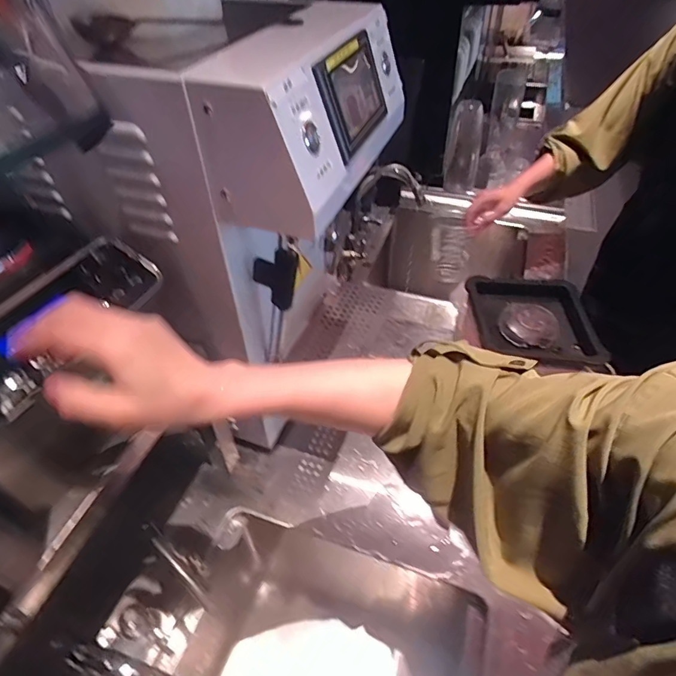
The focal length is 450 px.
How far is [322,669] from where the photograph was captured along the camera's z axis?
0.784 m

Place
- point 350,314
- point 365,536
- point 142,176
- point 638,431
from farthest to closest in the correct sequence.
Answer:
point 350,314 → point 365,536 → point 142,176 → point 638,431

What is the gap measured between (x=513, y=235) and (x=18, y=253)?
1086mm

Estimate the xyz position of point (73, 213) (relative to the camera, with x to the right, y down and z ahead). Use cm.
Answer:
(-28.4, -13.3, 48.4)

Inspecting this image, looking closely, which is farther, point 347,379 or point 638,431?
point 347,379

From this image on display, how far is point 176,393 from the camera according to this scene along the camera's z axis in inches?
11.59

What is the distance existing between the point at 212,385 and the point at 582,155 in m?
0.933

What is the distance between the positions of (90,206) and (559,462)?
485 millimetres

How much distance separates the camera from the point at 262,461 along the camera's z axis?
0.710 metres

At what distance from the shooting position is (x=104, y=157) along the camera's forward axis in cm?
41.5

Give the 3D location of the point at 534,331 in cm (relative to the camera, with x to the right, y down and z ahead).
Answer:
(25.6, -0.8, 58.9)

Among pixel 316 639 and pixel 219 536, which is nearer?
pixel 219 536

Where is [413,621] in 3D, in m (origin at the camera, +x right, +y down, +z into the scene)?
(0.133, 0.502, 0.798)

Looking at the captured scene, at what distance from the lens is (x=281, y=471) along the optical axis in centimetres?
70.2

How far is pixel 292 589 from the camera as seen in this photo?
2.683 feet

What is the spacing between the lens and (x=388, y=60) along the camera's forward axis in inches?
20.58

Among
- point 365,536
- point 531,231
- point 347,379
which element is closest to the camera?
point 347,379

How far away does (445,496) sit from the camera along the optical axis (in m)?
0.389

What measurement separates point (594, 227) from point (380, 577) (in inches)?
84.32

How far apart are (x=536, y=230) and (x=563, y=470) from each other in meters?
1.033

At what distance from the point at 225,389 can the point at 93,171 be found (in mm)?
275

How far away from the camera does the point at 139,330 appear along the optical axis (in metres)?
0.301

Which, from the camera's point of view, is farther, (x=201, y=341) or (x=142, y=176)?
(x=201, y=341)
